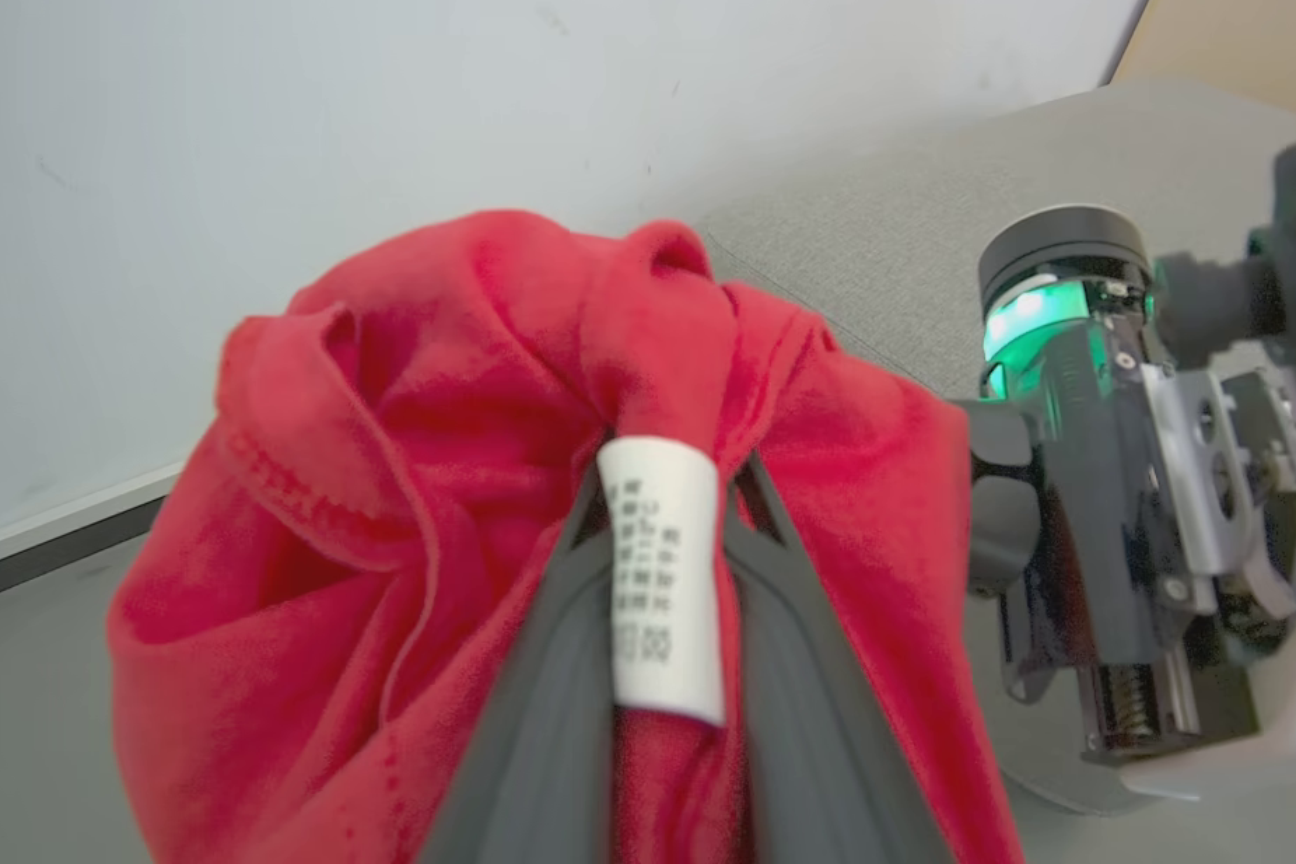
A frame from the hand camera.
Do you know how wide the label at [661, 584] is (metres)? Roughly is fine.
0.01 meters
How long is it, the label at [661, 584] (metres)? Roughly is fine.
0.03 meters
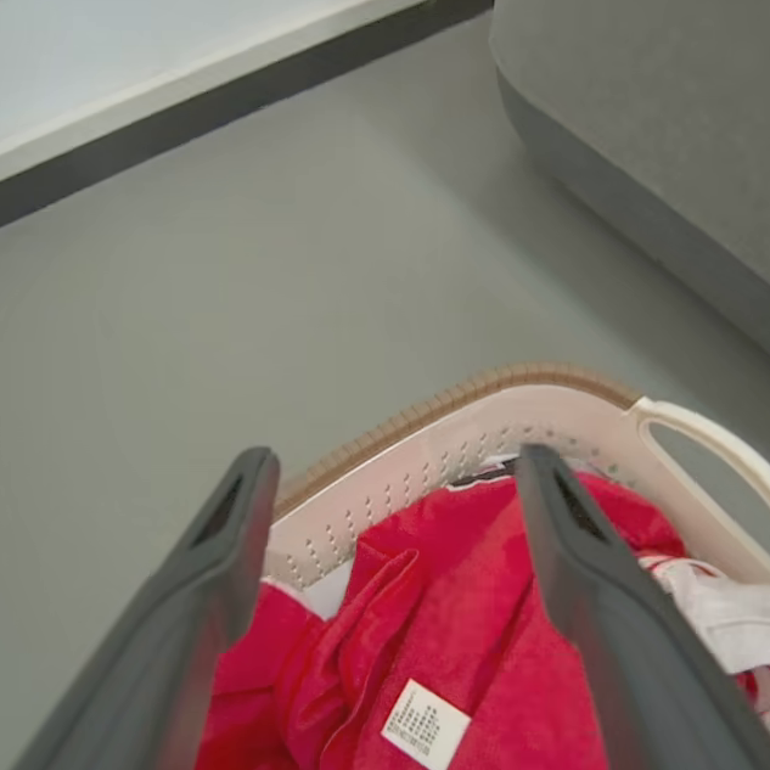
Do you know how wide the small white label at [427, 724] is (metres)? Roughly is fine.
0.03 meters
